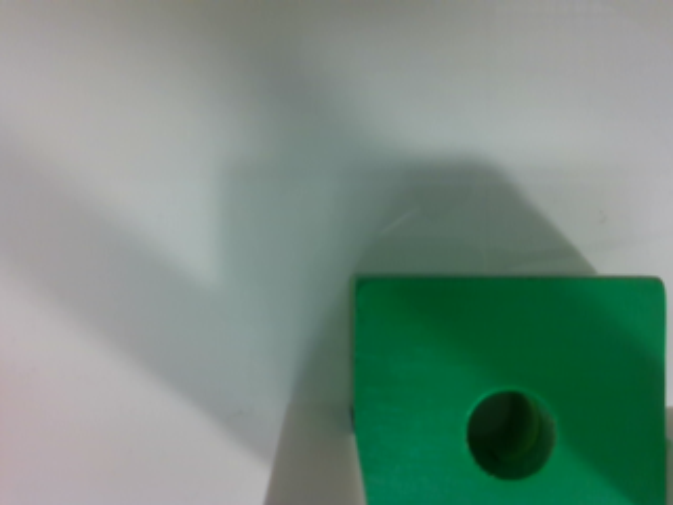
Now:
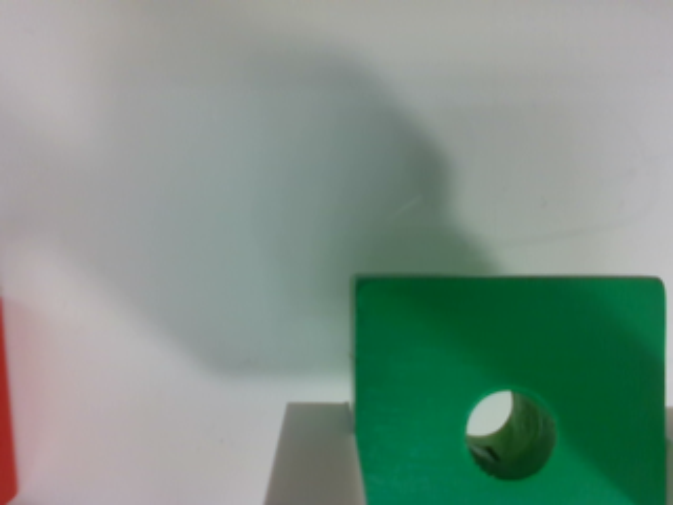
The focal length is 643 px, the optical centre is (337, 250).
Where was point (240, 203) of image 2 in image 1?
[247, 216]
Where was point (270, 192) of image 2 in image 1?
[283, 203]
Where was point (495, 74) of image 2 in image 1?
[559, 60]
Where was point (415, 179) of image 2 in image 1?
[462, 188]
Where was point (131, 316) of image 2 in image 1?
[110, 356]
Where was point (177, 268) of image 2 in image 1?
[168, 296]
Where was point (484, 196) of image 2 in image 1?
[547, 208]
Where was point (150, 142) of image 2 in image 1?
[136, 140]
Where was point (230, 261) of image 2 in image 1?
[234, 288]
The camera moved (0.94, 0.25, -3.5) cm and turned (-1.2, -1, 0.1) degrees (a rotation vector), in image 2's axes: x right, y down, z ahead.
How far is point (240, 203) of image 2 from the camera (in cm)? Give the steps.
Same point in image 1: (247, 216)
Lens distortion: small
Without the rotation = (247, 216) rotated by (1.2, 1, -0.1) degrees = (258, 203)
Parallax in x = 258 − 240 = 18 px
Pixels from centre = 258 − 337 = -79 px
Depth = (focal length × move right − pixels from centre × move ahead) ÷ parallax = (643 × 0.94 − (-79) × (-3.5)) ÷ 18 = (604.42 − 276.5) ÷ 18 = 327.92 ÷ 18 = 18.2 cm
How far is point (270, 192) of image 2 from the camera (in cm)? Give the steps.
Same point in image 1: (283, 203)
Lens distortion: small
Without the rotation = (283, 203) rotated by (1.2, 1, -0.1) degrees = (294, 190)
Parallax in x = 294 − 270 = 24 px
Pixels from centre = 294 − 337 = -43 px
Depth = (focal length × move right − pixels from centre × move ahead) ÷ parallax = (643 × 0.94 − (-43) × (-3.5)) ÷ 24 = (604.42 − 150.5) ÷ 24 = 453.92 ÷ 24 = 18.9 cm
